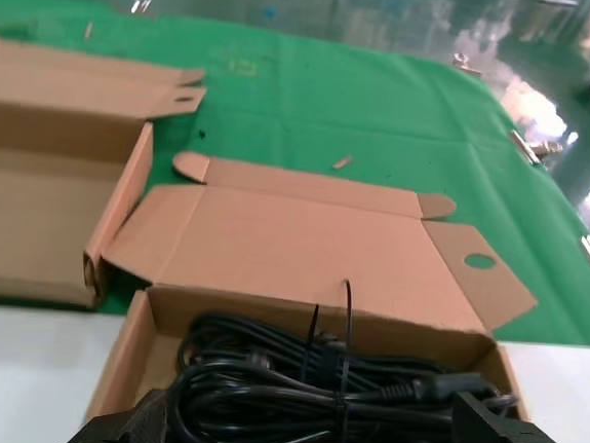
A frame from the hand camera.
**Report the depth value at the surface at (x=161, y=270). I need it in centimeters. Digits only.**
27.1

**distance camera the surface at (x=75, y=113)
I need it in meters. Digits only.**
0.378

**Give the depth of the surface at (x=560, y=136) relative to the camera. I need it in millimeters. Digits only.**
2651

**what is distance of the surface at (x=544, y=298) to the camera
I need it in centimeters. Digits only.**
39.8

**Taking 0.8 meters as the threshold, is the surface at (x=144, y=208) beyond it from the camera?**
No.

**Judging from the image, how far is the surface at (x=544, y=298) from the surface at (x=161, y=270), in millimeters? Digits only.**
363

